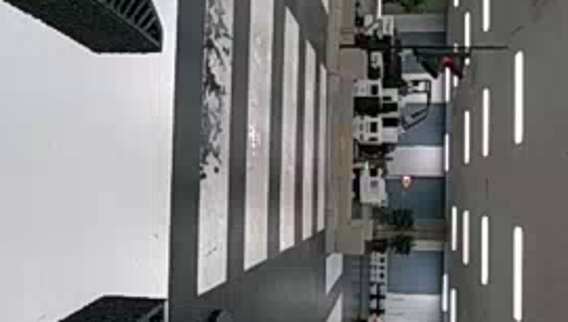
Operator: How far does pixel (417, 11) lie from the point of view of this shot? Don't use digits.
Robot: One thousand one hundred ninety-three centimetres
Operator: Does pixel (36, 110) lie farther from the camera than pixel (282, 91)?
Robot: Nope
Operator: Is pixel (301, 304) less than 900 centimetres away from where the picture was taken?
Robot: Yep
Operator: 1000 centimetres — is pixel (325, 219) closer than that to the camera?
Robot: Yep
